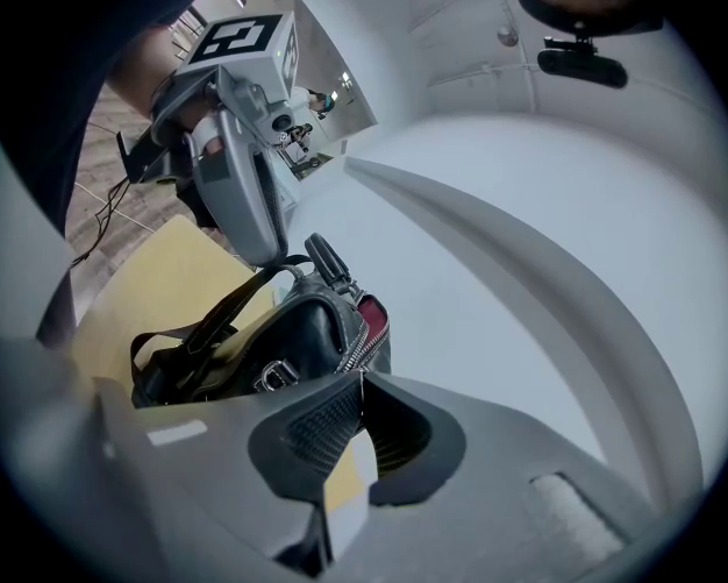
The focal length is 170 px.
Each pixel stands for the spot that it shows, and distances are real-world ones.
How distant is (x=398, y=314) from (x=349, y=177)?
1.648 meters

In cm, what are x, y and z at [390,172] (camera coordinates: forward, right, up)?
(110.0, 18.9, 85.0)

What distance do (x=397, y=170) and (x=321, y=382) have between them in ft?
4.064

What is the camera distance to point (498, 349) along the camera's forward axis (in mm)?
405

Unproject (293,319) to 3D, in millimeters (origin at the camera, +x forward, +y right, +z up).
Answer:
(116, -49, -20)

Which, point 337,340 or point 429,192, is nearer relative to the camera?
point 337,340

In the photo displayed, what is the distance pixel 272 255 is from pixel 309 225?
1.452 metres

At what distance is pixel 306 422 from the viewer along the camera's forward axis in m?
0.059

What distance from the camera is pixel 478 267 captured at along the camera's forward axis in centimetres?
56.0

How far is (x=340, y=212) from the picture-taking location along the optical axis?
126.4 centimetres

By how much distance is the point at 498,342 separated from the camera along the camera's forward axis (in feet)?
1.359

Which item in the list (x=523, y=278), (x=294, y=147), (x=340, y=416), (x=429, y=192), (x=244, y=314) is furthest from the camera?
(x=294, y=147)

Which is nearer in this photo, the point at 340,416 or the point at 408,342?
the point at 340,416

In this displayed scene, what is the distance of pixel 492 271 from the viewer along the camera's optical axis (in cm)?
52.7

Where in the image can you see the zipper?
(369, 339)

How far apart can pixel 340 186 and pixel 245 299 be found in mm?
1770

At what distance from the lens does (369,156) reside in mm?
1328

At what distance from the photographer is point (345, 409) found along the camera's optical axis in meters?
0.083
